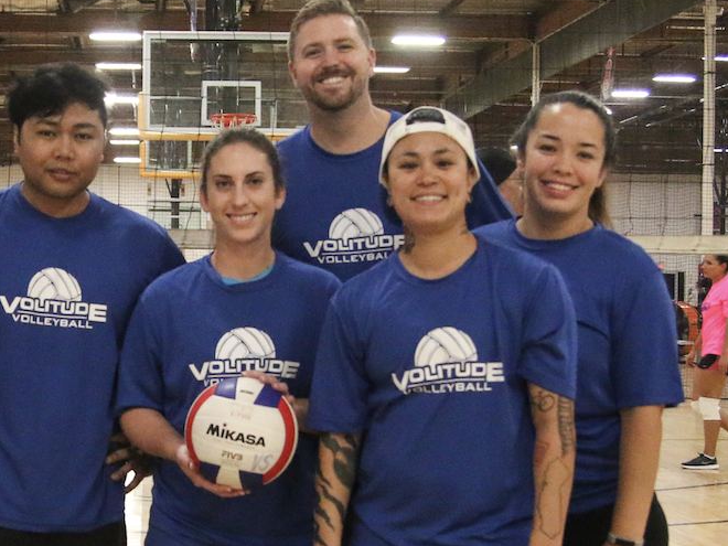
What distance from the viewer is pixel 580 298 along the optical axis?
7.82 ft

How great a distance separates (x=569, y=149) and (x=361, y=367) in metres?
0.64

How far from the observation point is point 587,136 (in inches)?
95.8

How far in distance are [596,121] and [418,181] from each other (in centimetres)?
46

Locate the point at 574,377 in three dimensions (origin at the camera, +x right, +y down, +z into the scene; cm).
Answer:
(38, 20, 218)

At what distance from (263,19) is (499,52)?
4.67 m

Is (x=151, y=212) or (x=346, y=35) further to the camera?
(x=151, y=212)

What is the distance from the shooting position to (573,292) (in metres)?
2.39

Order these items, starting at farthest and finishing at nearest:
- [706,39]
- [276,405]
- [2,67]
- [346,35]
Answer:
1. [2,67]
2. [706,39]
3. [346,35]
4. [276,405]

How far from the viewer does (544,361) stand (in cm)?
215

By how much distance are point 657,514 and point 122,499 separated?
1130 mm

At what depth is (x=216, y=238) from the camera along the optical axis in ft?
7.81

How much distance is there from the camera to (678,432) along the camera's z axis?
1232 centimetres

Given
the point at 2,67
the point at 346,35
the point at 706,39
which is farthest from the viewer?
the point at 2,67

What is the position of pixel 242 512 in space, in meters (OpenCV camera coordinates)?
(-0.25, 0.49, 2.27)

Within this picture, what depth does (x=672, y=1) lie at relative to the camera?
1466 cm

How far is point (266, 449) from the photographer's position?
2112 mm

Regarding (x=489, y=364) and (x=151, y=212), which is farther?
(x=151, y=212)

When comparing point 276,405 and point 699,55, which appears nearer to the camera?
point 276,405

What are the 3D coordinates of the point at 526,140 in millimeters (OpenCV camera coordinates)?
(340, -280, 2549)

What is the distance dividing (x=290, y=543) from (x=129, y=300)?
2.01 feet

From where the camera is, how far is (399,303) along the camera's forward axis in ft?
7.16

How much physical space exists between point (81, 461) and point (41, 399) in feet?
0.50
